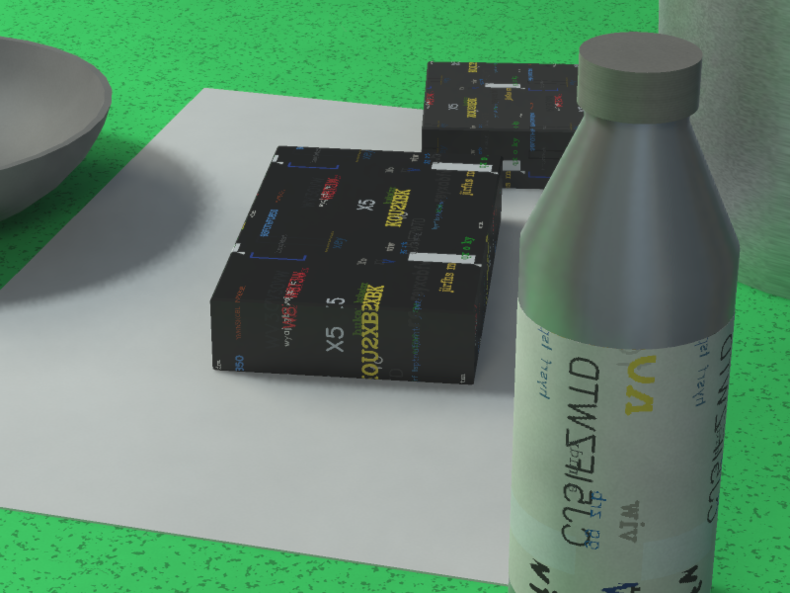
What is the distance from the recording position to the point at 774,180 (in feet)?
2.43

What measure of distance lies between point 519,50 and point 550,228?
50.3 centimetres

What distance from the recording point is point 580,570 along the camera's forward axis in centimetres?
53.8

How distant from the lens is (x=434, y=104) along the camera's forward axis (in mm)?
862

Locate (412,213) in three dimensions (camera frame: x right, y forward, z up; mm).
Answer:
(6, 756, 30)

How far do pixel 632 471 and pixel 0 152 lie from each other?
0.42 meters

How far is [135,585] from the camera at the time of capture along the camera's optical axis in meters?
0.59

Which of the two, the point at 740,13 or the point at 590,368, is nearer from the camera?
the point at 590,368

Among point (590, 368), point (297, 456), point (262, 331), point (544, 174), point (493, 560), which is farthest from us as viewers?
point (544, 174)

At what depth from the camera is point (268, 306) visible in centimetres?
69.2

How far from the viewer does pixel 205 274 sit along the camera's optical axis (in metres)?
0.77

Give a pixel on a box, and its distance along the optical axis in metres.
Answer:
[503, 115], 0.851 metres

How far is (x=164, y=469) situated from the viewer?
64.6cm

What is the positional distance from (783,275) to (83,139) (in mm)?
267

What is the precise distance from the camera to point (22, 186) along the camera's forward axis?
0.77 meters

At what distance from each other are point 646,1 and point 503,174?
0.27m

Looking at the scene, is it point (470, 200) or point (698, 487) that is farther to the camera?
point (470, 200)

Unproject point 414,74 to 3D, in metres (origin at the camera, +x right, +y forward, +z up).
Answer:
(0.009, 0.973, 0.104)
